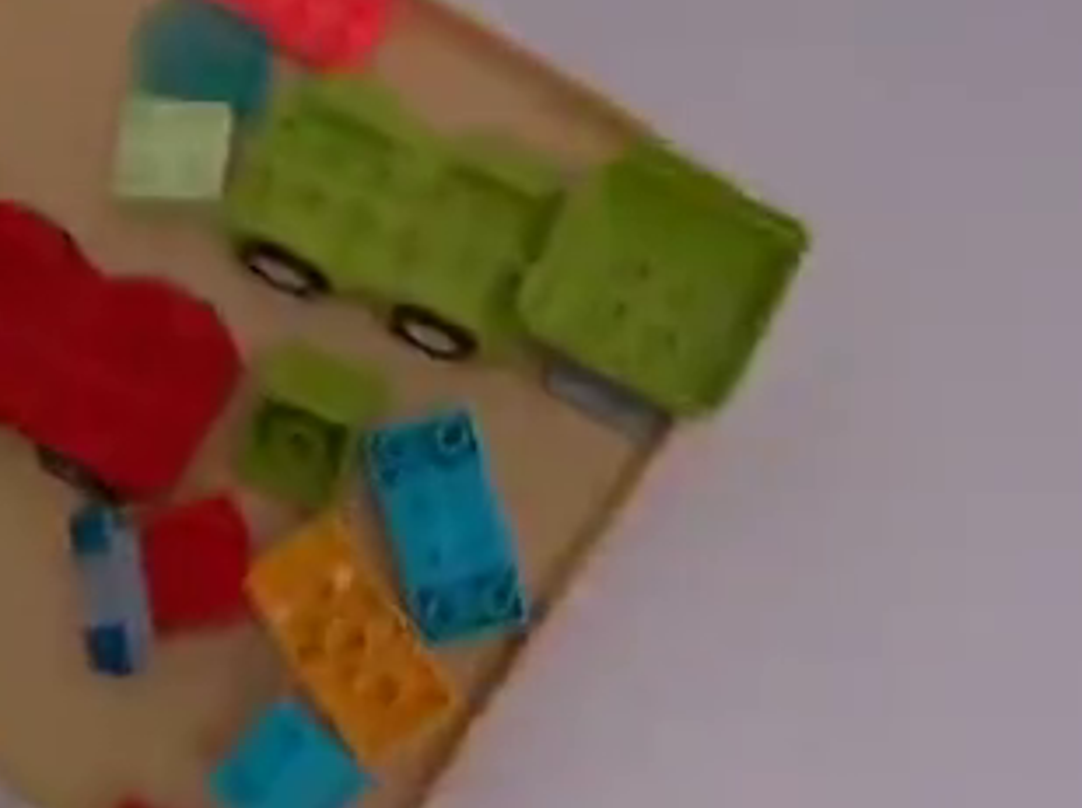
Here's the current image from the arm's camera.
**Set the gripper width for the green block located at (316,400): how wide is it in inches?**
1.2 inches

**Let me know the length of the green block located at (316,400). Use inches.**
1.7 inches

**Estimate depth: the green block located at (316,400). Use inches.**
15.1 inches

